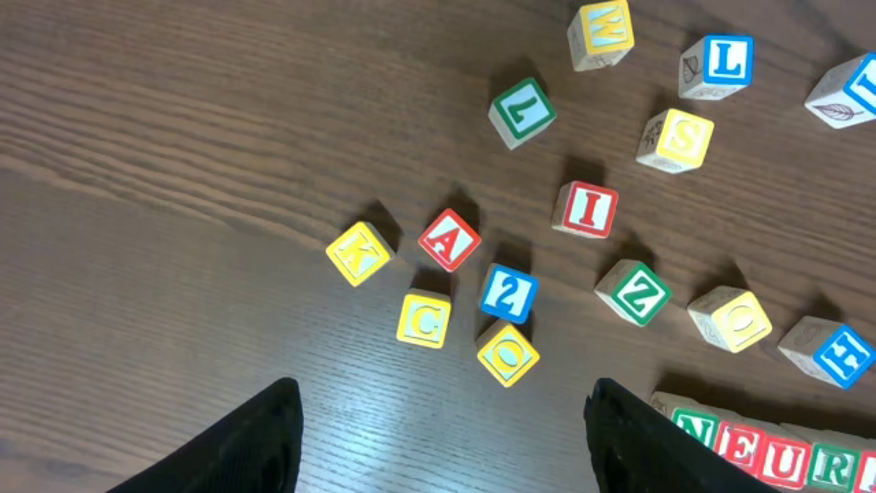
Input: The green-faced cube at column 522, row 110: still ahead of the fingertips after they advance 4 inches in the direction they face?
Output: Yes.
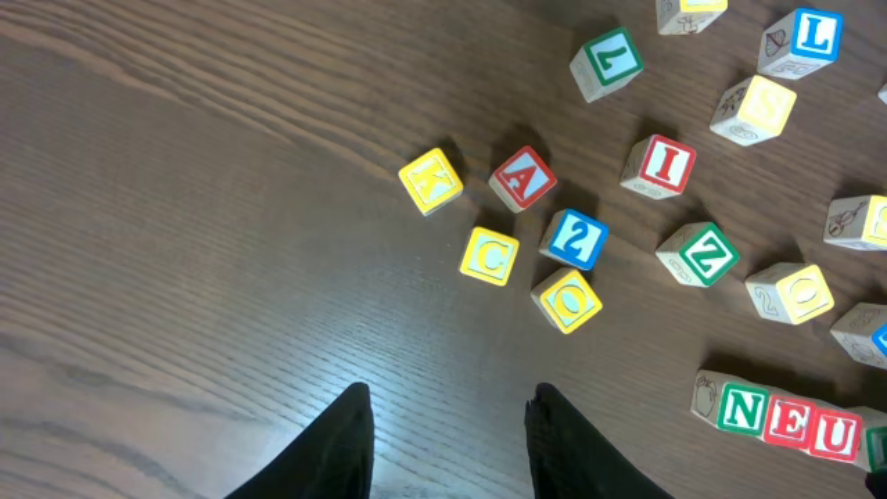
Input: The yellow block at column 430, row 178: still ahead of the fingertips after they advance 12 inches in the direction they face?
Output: No.
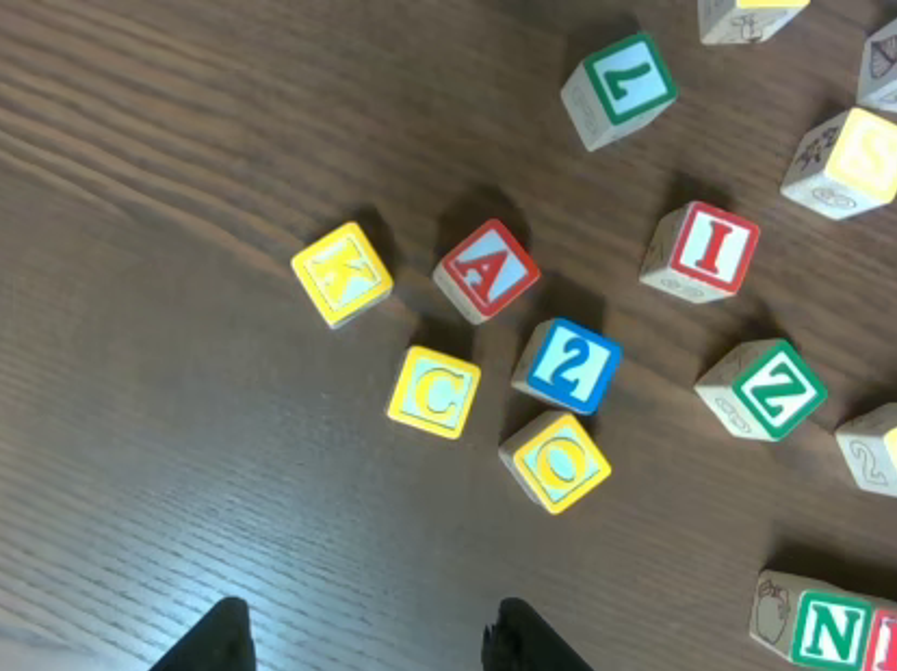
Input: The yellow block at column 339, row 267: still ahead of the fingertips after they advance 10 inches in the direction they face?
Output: No.
